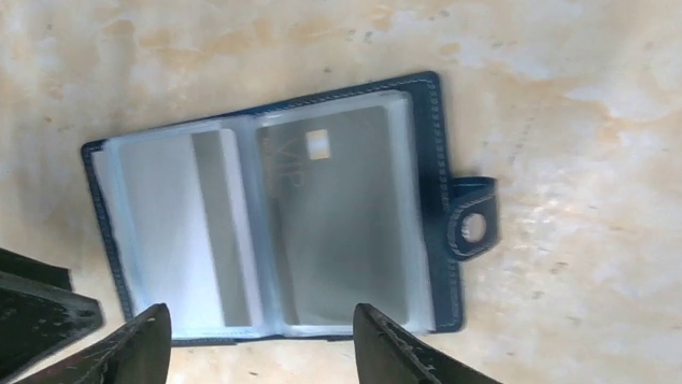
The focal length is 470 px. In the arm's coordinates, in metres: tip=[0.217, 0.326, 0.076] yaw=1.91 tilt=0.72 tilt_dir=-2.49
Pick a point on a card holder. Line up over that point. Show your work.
Card holder: at (288, 212)
Spot straight below the gripper: (294, 276)
Error right in the image ≈ -0.002 m
Error up in the image ≈ 0.026 m
Image right, in the arm's axes = (cos(yaw), sin(yaw)) = (cos(1.91), sin(1.91)) = (-0.333, 0.943)
Image up, in the arm's axes = (-sin(yaw), cos(yaw)) = (-0.943, -0.333)
Move = error right * image right + error up * image up = -0.002 * (-0.333, 0.943) + 0.026 * (-0.943, -0.333) = (-0.024, -0.011) m
Target = tip + move = (0.217, 0.326) + (-0.024, -0.011) = (0.193, 0.315) m
Length of the move = sqrt((-0.024)^2 + (-0.011)^2) = 0.026 m
Lined up before moving (within 0.02 m)? 0.026 >= 0.02, so no
